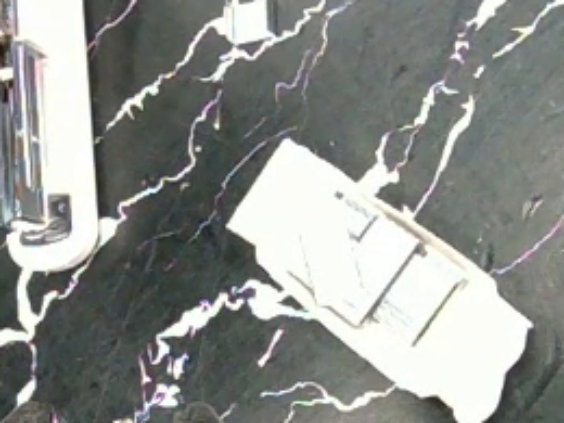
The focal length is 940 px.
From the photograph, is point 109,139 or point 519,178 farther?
point 109,139

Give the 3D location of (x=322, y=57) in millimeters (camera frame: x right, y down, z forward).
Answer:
(10, -40, 260)

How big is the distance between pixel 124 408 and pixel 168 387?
1.6 centimetres

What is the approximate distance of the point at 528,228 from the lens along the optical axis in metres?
0.23

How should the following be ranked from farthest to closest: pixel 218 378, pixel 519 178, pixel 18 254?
pixel 18 254
pixel 218 378
pixel 519 178

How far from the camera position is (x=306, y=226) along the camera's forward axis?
243mm

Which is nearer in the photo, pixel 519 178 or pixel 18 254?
pixel 519 178

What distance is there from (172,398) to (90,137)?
3.23 inches

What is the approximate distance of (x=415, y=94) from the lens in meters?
0.25

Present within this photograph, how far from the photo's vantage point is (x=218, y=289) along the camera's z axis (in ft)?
0.85

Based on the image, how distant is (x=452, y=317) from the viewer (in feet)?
0.75

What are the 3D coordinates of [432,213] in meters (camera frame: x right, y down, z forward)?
(0.036, 0.001, 0.241)

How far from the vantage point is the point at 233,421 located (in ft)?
0.82

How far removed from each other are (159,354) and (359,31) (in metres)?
0.10

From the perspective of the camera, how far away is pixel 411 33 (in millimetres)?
252

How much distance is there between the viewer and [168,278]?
0.27m

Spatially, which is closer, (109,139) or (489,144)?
(489,144)

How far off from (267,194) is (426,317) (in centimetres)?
5.2

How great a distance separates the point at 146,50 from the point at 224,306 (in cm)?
8.1

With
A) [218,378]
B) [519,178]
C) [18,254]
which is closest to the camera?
[519,178]

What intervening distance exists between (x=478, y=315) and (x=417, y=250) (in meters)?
0.02

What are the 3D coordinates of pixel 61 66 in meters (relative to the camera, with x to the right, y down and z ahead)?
(-0.067, -0.044, 0.283)

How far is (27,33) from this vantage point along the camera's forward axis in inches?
10.95
